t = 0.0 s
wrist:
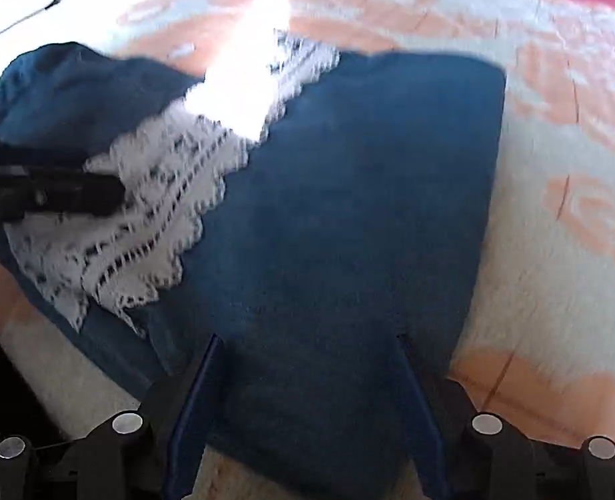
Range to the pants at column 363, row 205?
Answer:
6.1 inches.
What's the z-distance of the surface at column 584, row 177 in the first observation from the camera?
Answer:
7.3 inches.
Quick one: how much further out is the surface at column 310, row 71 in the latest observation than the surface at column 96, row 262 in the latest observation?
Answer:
2.6 inches.
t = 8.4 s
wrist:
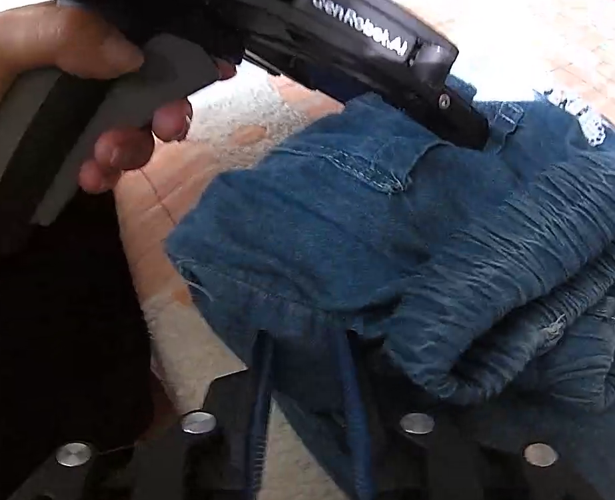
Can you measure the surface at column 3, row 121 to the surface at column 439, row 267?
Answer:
5.5 inches.
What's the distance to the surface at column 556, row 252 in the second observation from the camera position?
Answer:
3.9 inches.
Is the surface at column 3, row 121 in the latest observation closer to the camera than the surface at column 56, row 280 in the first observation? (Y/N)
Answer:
Y.
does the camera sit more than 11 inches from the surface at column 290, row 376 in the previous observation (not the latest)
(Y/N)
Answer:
N.
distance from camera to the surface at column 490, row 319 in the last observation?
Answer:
3.8 inches.
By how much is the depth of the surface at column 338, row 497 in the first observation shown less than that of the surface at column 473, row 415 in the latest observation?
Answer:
1.0 inches.
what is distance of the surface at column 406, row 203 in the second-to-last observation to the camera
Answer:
6.0 inches.
